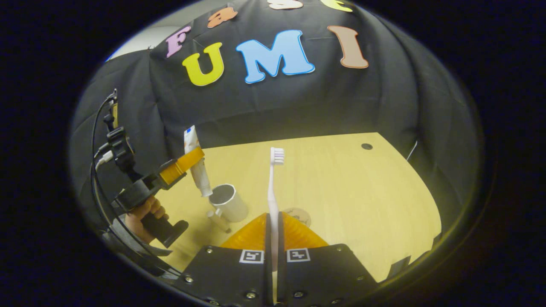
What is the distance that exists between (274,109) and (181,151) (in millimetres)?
818

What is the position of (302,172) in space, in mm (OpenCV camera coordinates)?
(92, 53, 429)

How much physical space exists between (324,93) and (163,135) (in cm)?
114.3

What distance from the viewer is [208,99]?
69.3 centimetres

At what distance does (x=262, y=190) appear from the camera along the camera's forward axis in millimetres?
382

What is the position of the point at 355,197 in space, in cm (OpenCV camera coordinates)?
(21.1, 11.6, 29.1)

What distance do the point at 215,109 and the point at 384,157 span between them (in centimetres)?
89.4

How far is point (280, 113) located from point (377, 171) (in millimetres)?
526

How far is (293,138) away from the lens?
0.724 metres

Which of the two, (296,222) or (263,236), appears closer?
(263,236)

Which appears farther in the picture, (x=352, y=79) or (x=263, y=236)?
(x=352, y=79)

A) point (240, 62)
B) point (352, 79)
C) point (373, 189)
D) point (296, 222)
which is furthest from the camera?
point (240, 62)

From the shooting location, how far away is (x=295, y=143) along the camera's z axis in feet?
2.040

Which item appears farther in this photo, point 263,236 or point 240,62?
point 240,62

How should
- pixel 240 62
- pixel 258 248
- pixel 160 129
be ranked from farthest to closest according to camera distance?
1. pixel 160 129
2. pixel 240 62
3. pixel 258 248

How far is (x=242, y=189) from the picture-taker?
0.396 metres

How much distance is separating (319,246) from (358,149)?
1.688 ft

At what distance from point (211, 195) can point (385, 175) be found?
0.491 metres

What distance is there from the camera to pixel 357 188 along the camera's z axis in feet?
1.038

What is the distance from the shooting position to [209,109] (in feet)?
2.392

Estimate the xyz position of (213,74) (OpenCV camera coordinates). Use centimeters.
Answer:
(-34.3, -54.3, 59.5)

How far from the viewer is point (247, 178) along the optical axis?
0.451m

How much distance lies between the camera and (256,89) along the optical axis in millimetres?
610
